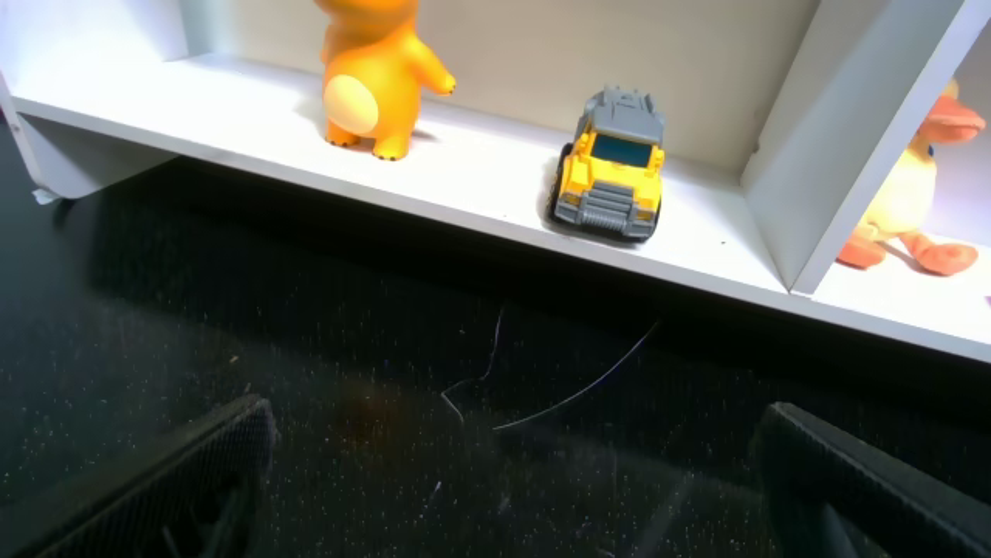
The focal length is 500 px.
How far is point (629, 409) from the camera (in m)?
0.315
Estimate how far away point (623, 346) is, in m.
0.366
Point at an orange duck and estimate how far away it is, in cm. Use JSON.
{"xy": [370, 78], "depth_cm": 31.0}
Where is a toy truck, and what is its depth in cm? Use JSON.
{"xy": [612, 161], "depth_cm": 27.7}
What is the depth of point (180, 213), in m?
0.424
